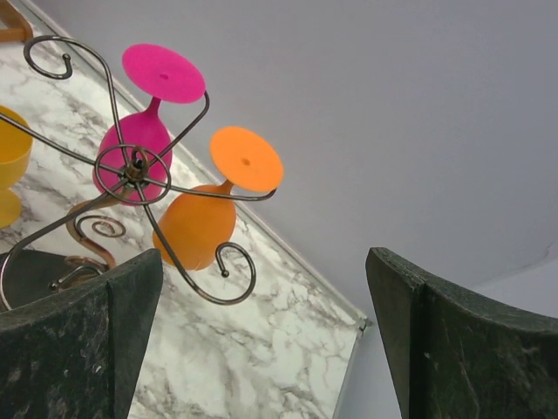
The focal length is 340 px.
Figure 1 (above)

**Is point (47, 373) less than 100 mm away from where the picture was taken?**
Yes.

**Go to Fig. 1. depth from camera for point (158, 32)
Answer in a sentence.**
Relative to the camera, point (158, 32) sits at a depth of 627 mm.

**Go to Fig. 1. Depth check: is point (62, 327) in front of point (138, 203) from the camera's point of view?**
Yes.

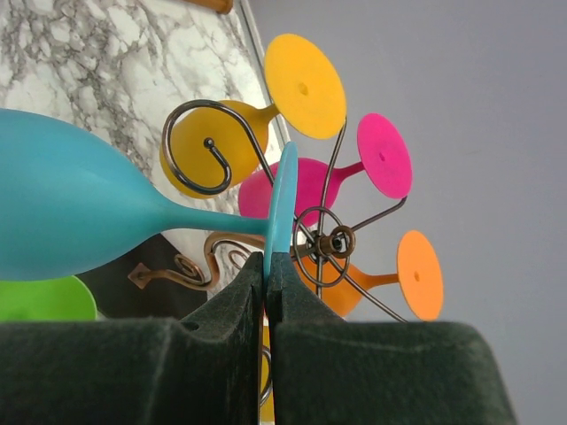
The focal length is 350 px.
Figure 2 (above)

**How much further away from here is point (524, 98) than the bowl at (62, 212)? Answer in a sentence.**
The depth of point (524, 98) exceeds that of the bowl at (62, 212) by 328 mm.

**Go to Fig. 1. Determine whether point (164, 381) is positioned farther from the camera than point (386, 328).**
Yes.

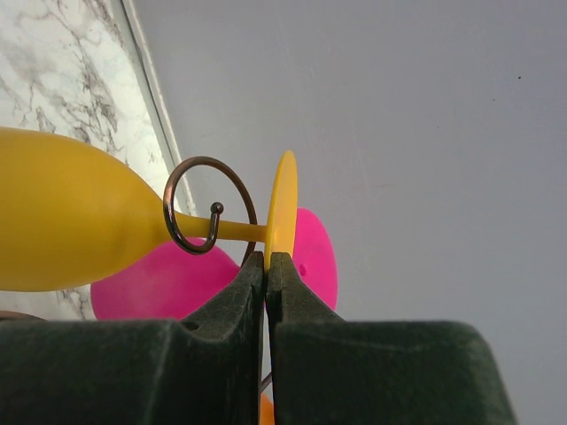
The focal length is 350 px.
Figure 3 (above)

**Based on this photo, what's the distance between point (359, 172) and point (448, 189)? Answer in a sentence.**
The segment joining point (359, 172) and point (448, 189) has a length of 115 mm.

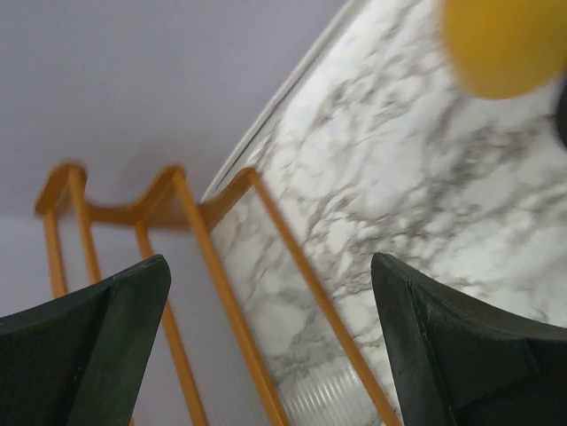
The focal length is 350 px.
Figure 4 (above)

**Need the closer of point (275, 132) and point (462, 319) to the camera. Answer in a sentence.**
Of point (275, 132) and point (462, 319), the camera is closer to point (462, 319).

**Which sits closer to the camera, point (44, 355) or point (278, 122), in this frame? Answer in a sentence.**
From the camera's viewpoint, the closer of point (44, 355) and point (278, 122) is point (44, 355).

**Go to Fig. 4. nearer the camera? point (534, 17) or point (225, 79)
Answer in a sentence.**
Out of point (534, 17) and point (225, 79), closest to the camera is point (534, 17).

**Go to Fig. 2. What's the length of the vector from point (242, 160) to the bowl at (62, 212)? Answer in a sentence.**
In the real scene, point (242, 160) and the bowl at (62, 212) are separated by 177 mm, point to point.

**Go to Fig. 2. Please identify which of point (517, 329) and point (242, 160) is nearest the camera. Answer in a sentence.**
Measured from the camera, the closer of point (517, 329) and point (242, 160) is point (242, 160).

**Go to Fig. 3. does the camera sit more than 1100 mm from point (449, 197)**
No.

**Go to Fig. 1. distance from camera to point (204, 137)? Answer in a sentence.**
Point (204, 137) is at a depth of 718 mm.

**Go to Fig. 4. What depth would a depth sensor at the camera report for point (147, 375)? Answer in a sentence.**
Relative to the camera, point (147, 375) sits at a depth of 475 mm.

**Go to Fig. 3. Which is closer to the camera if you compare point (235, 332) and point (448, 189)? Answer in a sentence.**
Comparing how far point (235, 332) and point (448, 189) are from the camera, the nearer is point (235, 332).

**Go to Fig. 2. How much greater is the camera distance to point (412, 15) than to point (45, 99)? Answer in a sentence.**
The additional distance from the camera to point (412, 15), beyond point (45, 99), is 101 mm.

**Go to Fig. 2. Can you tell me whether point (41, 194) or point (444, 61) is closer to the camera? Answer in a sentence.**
Of point (444, 61) and point (41, 194), the one nearer the lens is point (41, 194).

